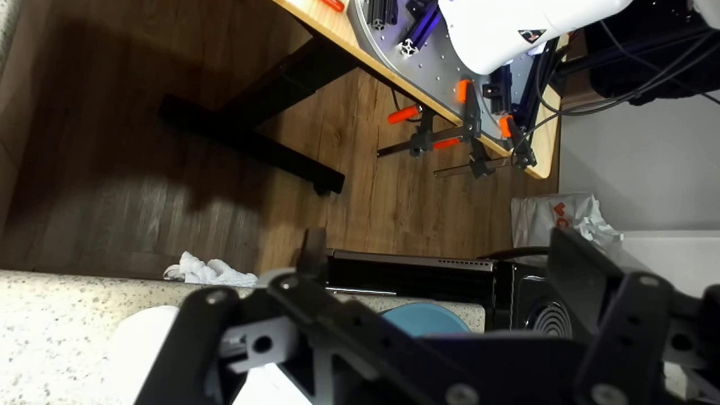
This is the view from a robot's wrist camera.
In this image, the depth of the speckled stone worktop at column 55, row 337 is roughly 418 mm.
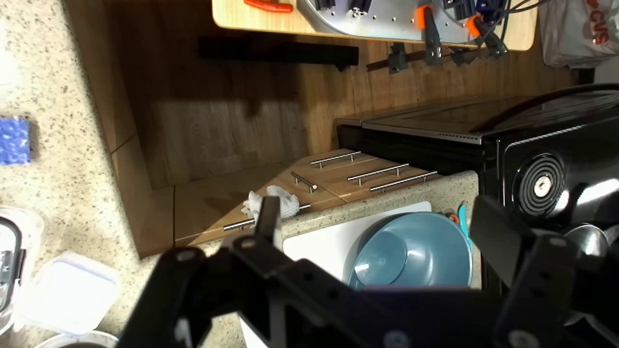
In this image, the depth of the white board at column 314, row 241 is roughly 746 mm.
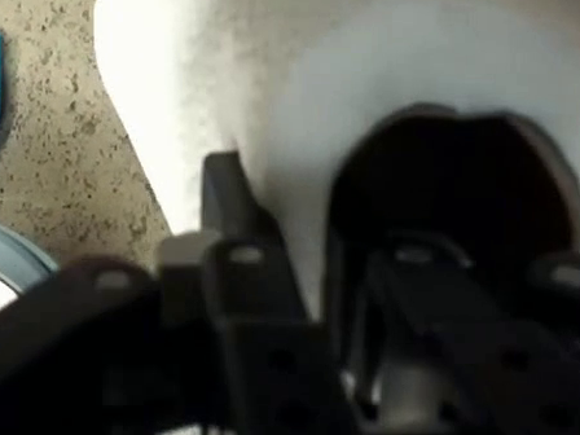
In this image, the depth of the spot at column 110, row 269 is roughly 121 mm.
